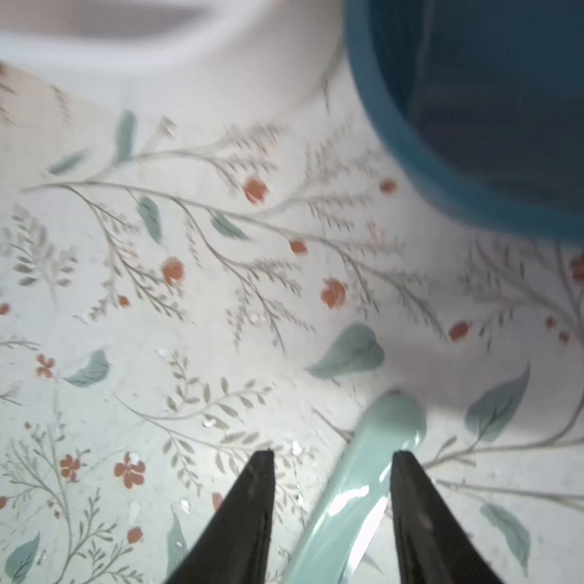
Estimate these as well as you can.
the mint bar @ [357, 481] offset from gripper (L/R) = right: 1.0 centimetres
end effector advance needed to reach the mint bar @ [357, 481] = 2.6 centimetres
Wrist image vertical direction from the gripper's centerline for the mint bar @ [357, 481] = down
